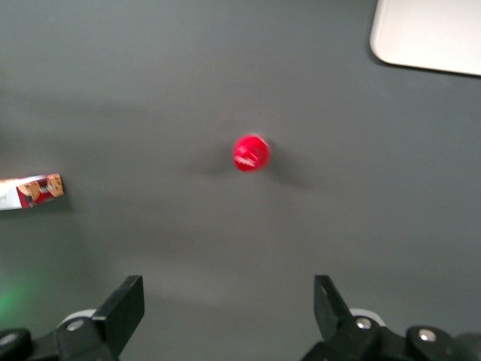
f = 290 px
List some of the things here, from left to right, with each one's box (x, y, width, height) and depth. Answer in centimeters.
1. snack bar package: [0, 174, 64, 36]; 50.3 cm
2. red bottle cap: [233, 135, 38, 36]; 41.6 cm

